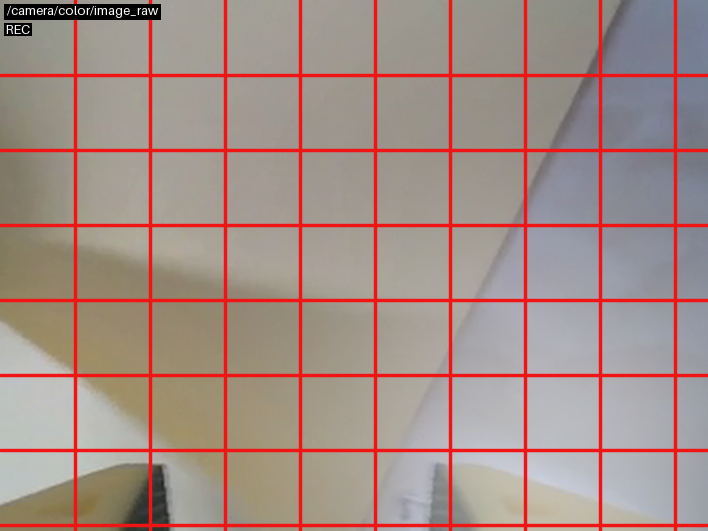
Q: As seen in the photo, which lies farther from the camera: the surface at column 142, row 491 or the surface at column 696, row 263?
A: The surface at column 696, row 263
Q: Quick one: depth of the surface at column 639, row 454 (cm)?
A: 11.9 cm
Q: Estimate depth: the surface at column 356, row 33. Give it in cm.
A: 11.9 cm
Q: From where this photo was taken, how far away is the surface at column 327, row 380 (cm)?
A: 13.2 cm
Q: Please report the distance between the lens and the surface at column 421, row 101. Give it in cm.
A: 12.1 cm
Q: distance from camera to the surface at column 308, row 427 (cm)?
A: 13.4 cm
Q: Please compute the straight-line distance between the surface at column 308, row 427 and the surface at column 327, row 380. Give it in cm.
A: 0.9 cm
